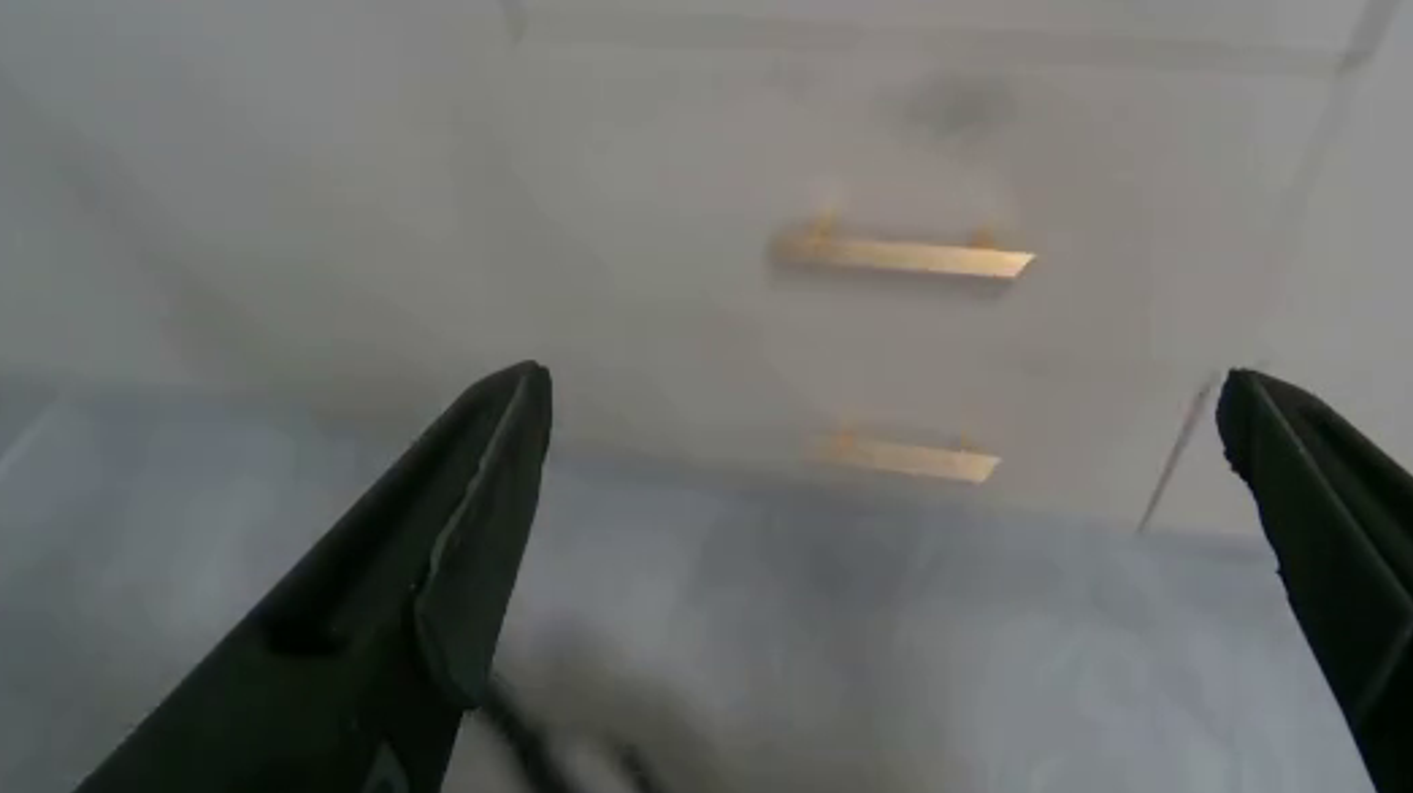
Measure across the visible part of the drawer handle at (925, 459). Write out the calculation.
Actual span ≈ 15.6 cm
Opposite edges: (813, 445), (995, 469)
Apparent span = √((995 - 813)² + (469 - 445)²) = 184 px
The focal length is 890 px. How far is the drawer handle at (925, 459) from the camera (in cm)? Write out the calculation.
Distance from the camera = focal length · actual span / apparent span = 890 · 15.6 / 184 = 75.5 cm
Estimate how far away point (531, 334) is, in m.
0.702
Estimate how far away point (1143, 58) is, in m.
0.399
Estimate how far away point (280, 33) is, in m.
0.485
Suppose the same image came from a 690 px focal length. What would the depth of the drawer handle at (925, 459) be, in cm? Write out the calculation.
Distance from the camera = focal length · actual span / apparent span = 690 · 15.6 / 184 = 58.5 cm
